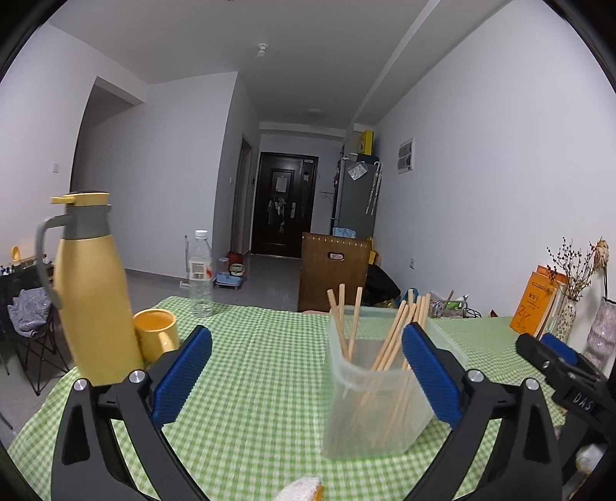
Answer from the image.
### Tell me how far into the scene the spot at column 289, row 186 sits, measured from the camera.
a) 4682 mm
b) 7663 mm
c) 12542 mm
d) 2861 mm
a

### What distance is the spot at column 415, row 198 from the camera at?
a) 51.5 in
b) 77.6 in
b

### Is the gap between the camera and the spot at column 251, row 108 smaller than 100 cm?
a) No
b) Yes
a

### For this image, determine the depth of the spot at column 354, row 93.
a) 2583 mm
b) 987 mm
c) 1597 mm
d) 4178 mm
a

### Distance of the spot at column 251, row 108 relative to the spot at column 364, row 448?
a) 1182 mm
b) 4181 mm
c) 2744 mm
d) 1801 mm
b

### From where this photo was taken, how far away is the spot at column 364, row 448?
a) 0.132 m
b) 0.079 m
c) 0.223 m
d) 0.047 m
c

